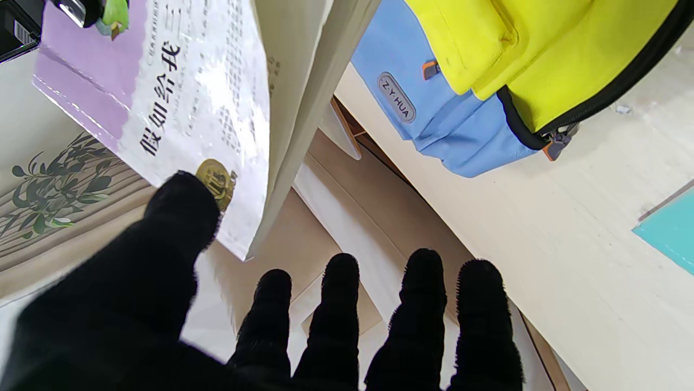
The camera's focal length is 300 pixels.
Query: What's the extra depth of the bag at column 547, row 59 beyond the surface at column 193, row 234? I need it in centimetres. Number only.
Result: 12.4
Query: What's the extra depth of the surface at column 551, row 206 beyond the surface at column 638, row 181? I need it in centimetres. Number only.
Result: 8.6
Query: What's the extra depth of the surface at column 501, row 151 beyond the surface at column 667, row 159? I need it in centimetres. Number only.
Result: 6.5
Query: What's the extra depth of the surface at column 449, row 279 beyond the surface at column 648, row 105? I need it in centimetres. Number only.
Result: 30.6
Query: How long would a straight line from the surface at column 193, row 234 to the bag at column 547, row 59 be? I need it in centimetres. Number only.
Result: 23.8
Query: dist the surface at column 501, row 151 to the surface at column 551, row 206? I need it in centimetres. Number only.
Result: 10.0
